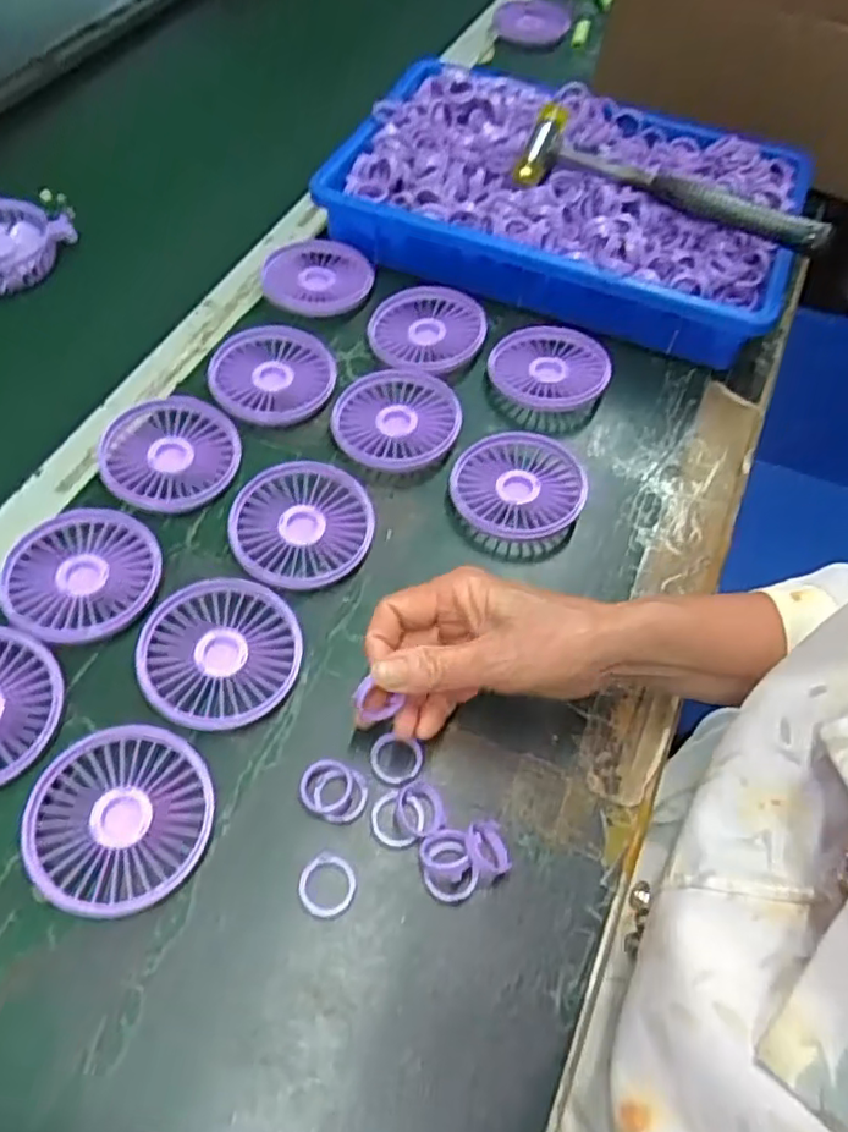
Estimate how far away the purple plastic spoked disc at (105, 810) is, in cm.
38.6
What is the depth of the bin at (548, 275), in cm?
64.2
